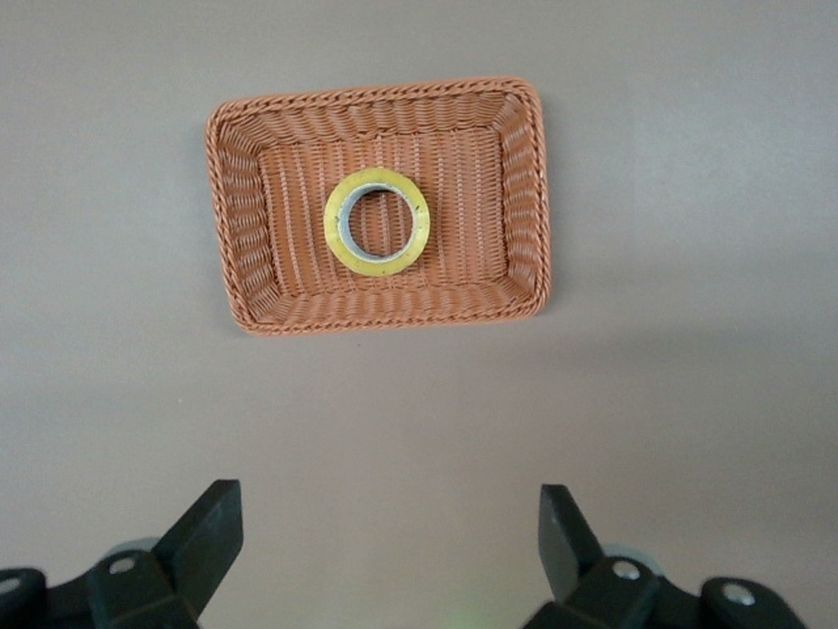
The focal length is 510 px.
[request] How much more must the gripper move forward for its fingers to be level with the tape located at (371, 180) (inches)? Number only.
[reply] 15.1
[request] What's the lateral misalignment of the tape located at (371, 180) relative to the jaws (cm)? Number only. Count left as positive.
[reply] +4.5
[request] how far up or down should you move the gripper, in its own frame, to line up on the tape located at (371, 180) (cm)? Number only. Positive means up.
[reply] +17.6
